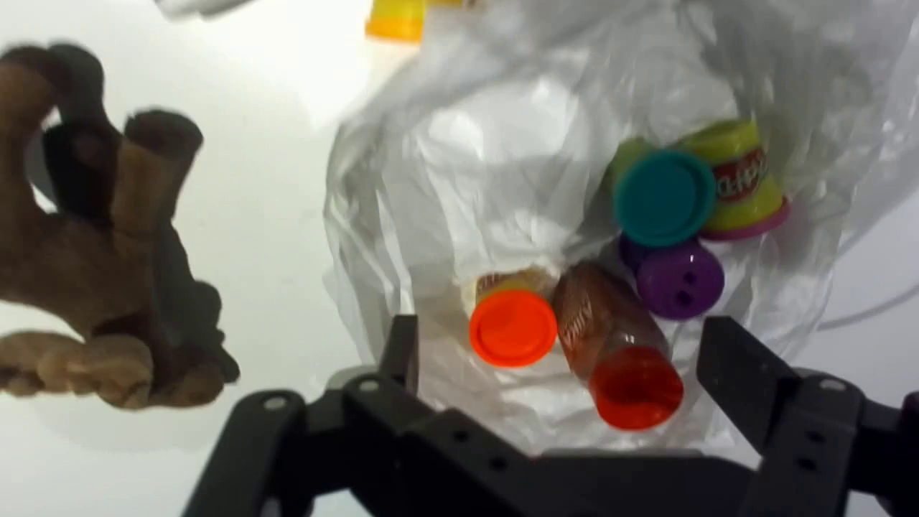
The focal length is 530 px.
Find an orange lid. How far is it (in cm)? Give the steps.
Pixel: (512, 324)
Edge pixels: (469, 328), (556, 328)
Size in pixels = 556 − 469 = 87 px
Actual size ≈ 5.0 cm
Depth = focal length × actual size / size in pixels = 530 × 5.0 / 87 = 30.5 cm
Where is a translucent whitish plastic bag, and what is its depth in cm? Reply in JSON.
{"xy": [540, 80], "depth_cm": 29.0}
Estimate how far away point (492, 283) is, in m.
0.316
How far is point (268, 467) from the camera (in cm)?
8.9
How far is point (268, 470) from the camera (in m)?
0.089
